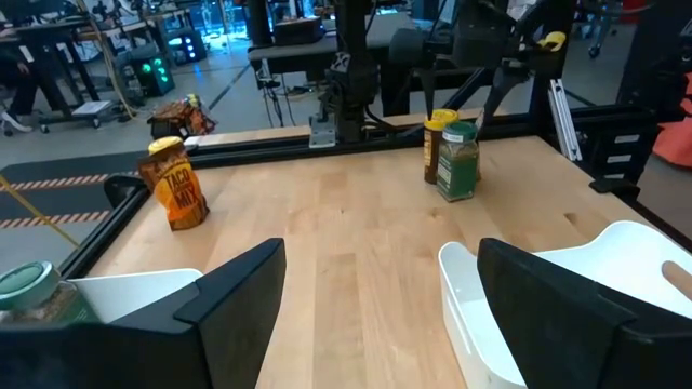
Which horizontal direction in the camera image points from the green lid @ (x=29, y=281) toward the yellow lid @ (x=446, y=117): left or right?
right
If a robot mixed up left and right and fetched what it thought was the left one of the green lid @ (x=29, y=281) and the yellow lid @ (x=446, y=117) in this image, which would it bring, the green lid @ (x=29, y=281) or the yellow lid @ (x=446, y=117)?
the yellow lid
To find the green-lidded jar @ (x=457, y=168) in a copy of this photo flipped top-to-bottom, should you look on the right or left?
right
With pixel x growing to the right, is the green-lidded jar's x-coordinate smaller or larger than the gripper's in the camera image?
larger
